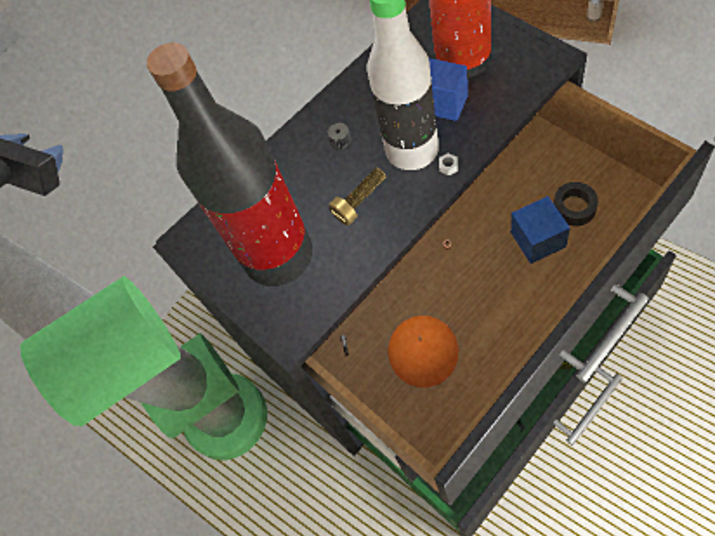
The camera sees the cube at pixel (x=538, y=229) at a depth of 804 mm.
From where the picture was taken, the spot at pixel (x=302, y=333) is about 718 mm away.
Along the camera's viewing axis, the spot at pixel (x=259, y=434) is 1066 mm out.
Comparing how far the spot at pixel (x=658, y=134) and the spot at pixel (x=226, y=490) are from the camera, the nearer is the spot at pixel (x=658, y=134).
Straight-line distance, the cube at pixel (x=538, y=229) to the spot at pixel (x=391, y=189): 176 mm.
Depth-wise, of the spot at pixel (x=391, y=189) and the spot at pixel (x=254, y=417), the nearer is the spot at pixel (x=391, y=189).
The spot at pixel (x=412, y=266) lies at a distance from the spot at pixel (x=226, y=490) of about 441 mm.
